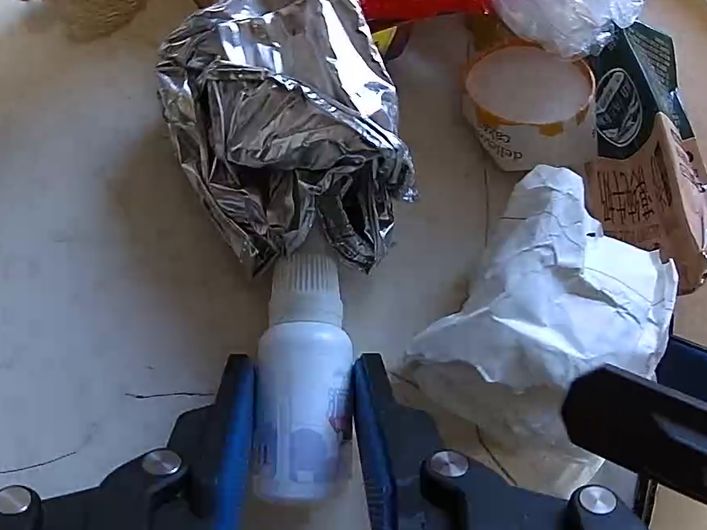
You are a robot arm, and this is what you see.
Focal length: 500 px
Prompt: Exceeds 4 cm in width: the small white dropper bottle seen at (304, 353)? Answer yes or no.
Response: no

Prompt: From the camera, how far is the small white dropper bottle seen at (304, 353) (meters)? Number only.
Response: 0.113

